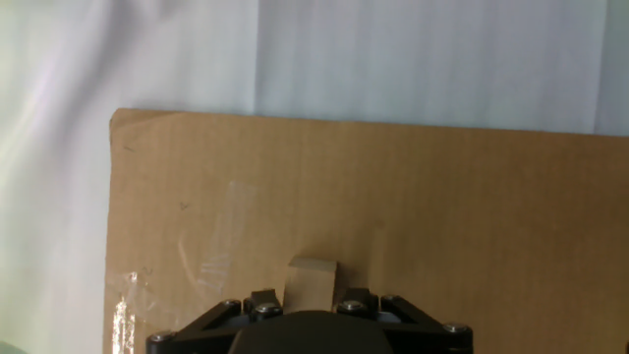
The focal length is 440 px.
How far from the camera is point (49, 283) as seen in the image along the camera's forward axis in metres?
0.31

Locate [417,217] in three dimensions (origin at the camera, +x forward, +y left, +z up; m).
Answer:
(0.277, -0.062, -0.028)

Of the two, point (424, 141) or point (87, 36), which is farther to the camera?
point (87, 36)

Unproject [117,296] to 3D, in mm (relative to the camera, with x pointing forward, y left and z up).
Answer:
(296, 133, -82)

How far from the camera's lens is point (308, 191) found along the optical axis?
0.931 feet

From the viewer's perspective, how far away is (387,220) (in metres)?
0.28

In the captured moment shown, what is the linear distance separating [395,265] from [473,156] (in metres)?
0.08

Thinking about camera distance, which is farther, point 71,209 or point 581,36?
point 71,209

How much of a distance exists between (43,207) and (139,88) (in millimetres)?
106

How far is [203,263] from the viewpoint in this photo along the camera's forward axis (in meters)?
0.29

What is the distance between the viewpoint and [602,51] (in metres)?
0.27

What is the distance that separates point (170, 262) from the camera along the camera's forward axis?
0.959 feet

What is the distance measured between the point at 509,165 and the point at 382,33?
11.4cm

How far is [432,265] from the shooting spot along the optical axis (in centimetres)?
27.7

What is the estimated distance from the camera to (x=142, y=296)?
295 millimetres

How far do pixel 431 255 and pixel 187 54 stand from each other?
205 mm

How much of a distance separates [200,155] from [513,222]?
20.1 centimetres

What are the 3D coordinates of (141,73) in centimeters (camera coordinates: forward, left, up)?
(29.8, 11.8, 6.7)

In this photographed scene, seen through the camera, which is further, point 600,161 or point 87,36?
point 87,36

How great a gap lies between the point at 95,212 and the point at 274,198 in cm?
12.4

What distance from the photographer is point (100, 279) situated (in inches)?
11.95
